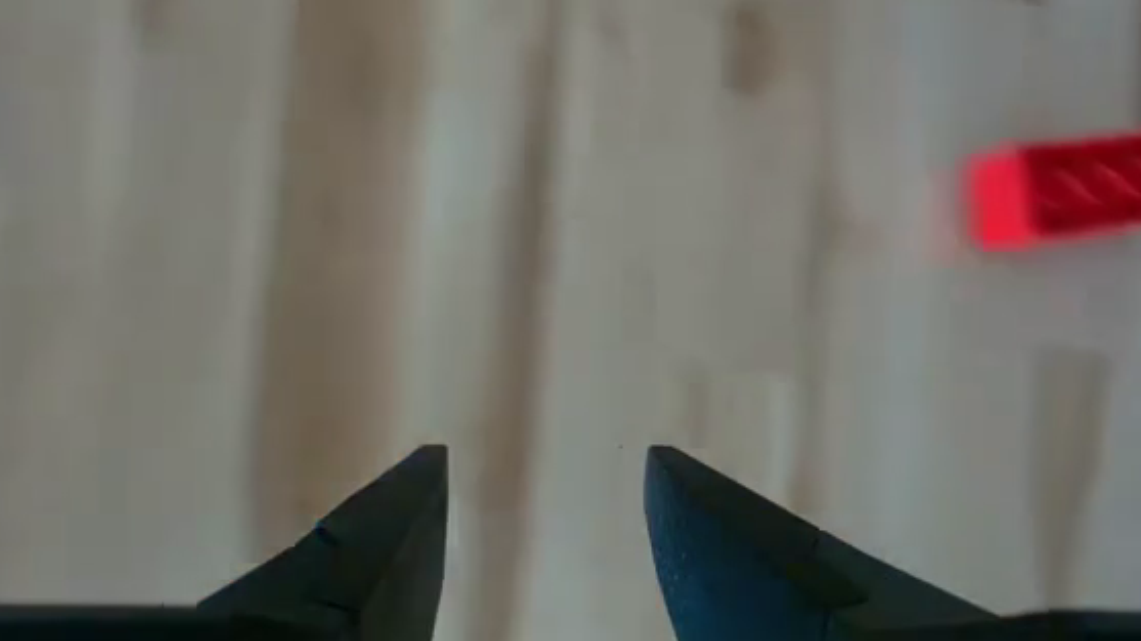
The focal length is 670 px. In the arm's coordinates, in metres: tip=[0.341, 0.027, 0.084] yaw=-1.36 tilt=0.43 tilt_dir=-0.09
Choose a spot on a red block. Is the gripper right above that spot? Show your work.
Red block: at (1058, 191)
Going straight down, the gripper lands at: (488, 446)
Error right in the image ≈ 0.207 m
Error up in the image ≈ 0.089 m
Image right, in the arm's axes = (cos(yaw), sin(yaw)) = (cos(-1.36), sin(-1.36)) = (0.209, -0.978)
Image up, in the arm's axes = (-sin(yaw), cos(yaw)) = (0.978, 0.209)
Move = error right × image right + error up × image up = 0.207 × (0.209, -0.978) + 0.089 × (0.978, 0.209) = (0.130, -0.184) m
New position = tip + move = (0.341, 0.027) + (0.130, -0.184) = (0.471, -0.157) m
Length of the move = √(0.130² + (-0.184)²) = 0.225 m
Lined up (within 0.02 m)? 0.225 ≥ 0.02, so no
